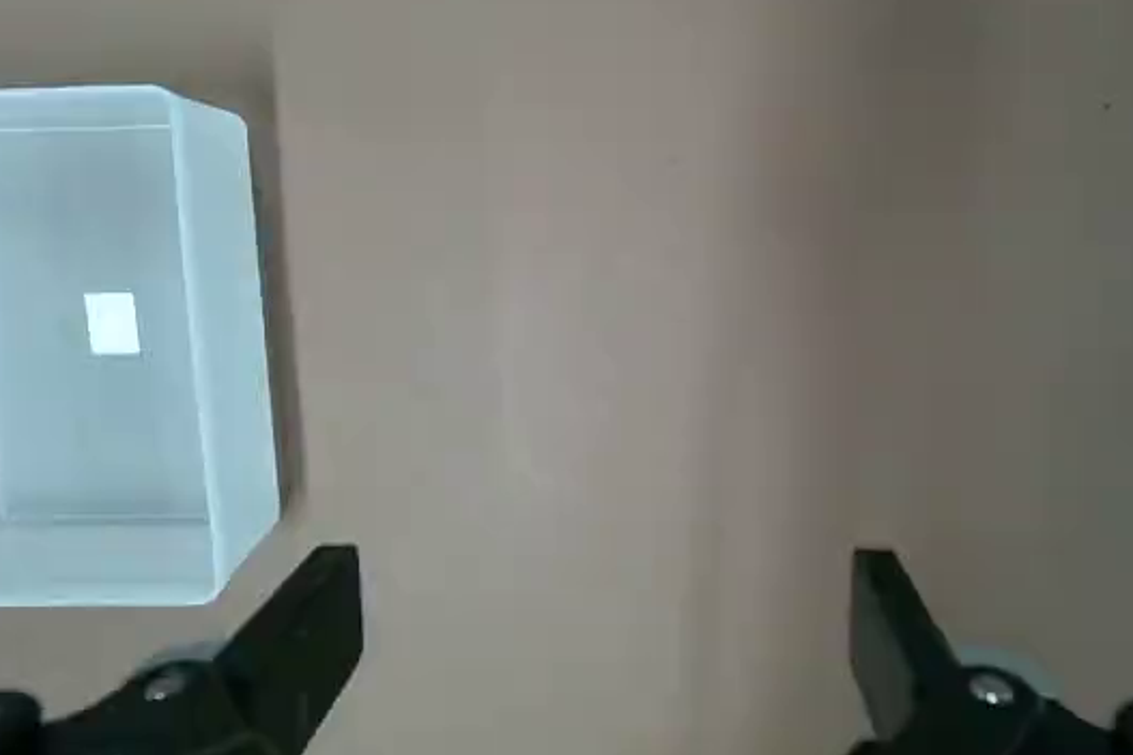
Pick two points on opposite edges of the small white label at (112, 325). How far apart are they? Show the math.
Real span: about 4.6 cm
Endpoints: (109, 293), (115, 355)
Apparent span = sqrt((115 - 109)^2 + (355 - 293)^2) = 62 px
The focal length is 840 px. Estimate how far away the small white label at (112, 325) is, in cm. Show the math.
Depth = focal length * real span / apparent span = 840 * 4.6 / 62 = 62.3 cm
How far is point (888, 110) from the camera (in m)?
0.577
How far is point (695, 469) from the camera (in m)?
0.615
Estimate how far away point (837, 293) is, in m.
0.595
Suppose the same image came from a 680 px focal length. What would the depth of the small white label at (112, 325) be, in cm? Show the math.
Depth = focal length * real span / apparent span = 680 * 4.6 / 62 = 50.5 cm
